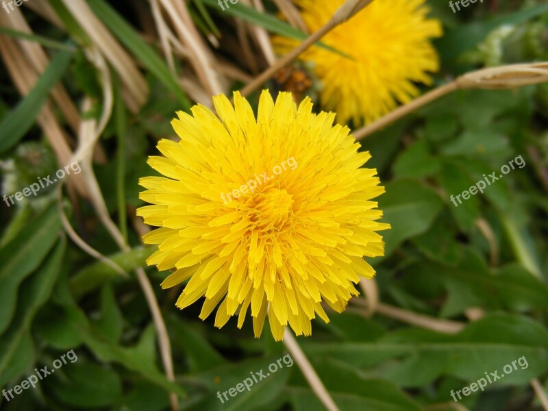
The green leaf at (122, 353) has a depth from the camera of 15.0 centimeters.
